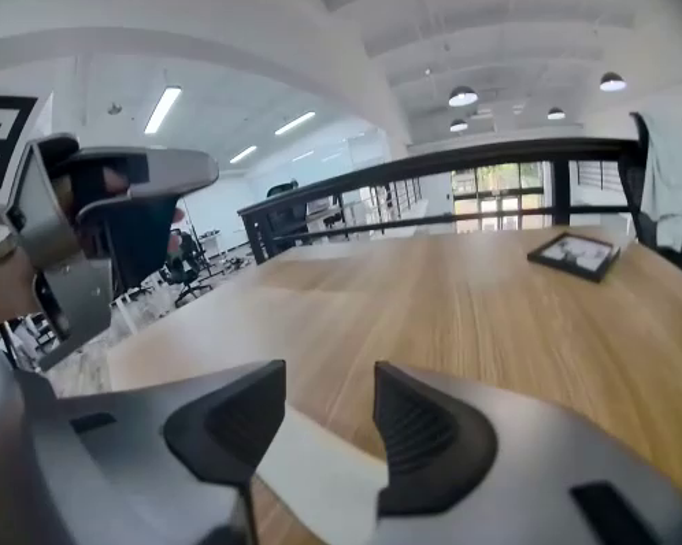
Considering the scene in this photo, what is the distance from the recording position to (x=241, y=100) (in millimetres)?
3256

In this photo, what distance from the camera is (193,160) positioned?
0.113 metres

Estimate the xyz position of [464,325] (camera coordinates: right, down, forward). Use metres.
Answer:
(0.161, 0.069, 0.246)

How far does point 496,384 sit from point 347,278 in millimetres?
359

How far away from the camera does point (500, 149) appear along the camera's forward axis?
51.8 cm

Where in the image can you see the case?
(323, 477)

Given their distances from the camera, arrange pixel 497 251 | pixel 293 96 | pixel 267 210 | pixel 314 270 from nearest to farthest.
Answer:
1. pixel 497 251
2. pixel 314 270
3. pixel 267 210
4. pixel 293 96

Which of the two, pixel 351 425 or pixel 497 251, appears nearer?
pixel 351 425

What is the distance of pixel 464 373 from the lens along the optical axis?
0.182m

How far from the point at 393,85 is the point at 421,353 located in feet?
18.637

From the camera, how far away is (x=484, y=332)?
0.736 feet

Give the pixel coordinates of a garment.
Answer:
[670,178]

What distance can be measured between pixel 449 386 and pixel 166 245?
0.641ft

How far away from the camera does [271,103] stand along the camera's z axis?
12.138ft

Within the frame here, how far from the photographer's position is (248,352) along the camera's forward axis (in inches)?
11.18

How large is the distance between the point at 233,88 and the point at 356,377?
485.9 cm

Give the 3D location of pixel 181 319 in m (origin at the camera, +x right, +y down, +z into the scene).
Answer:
(-0.407, 0.126, 0.439)

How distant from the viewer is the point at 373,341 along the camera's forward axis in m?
0.262

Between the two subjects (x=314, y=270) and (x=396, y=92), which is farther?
(x=396, y=92)
